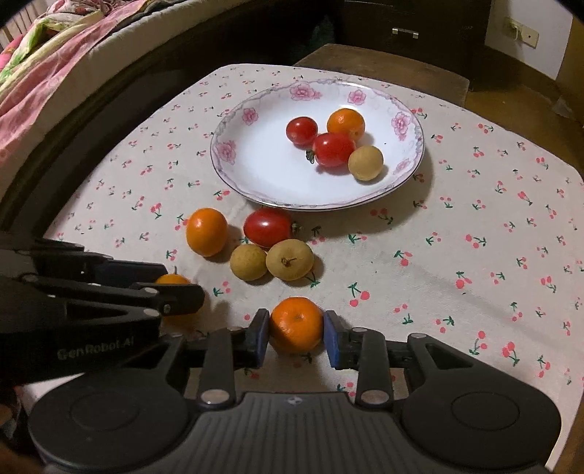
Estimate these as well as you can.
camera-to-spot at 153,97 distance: 13.8 inches.
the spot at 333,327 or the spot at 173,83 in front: The spot at 333,327.
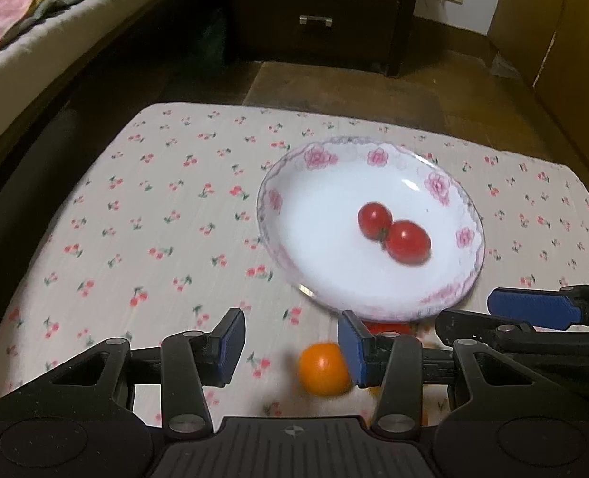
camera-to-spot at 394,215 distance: 12.1 inches.
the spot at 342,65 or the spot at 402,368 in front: The spot at 402,368.
